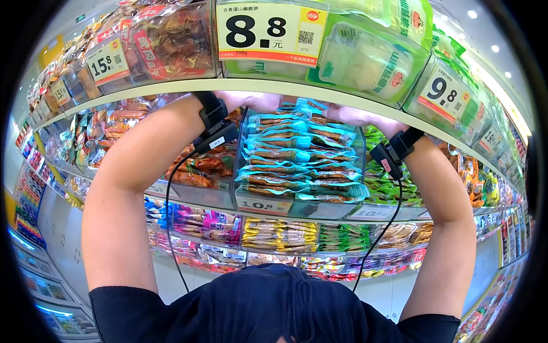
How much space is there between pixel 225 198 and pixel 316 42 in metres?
0.29

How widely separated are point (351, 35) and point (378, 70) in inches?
1.80

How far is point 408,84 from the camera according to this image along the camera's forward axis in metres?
0.13

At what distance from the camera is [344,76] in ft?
0.47

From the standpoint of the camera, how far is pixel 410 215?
12.50 inches

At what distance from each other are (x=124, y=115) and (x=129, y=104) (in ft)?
0.21

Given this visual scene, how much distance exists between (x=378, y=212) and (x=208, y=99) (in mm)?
343

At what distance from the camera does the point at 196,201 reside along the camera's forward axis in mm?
325

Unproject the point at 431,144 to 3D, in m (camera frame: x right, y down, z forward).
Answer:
(0.219, -0.044, 0.164)

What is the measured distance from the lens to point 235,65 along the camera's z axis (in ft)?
0.48

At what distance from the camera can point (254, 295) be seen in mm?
201

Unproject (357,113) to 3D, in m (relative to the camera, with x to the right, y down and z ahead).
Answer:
(0.137, -0.100, 0.243)

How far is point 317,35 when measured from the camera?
106 millimetres

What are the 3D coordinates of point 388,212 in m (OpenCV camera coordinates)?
(0.231, 0.072, 0.287)

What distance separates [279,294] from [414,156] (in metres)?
0.28

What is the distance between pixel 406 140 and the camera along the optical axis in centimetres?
18.8

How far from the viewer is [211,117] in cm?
20.0
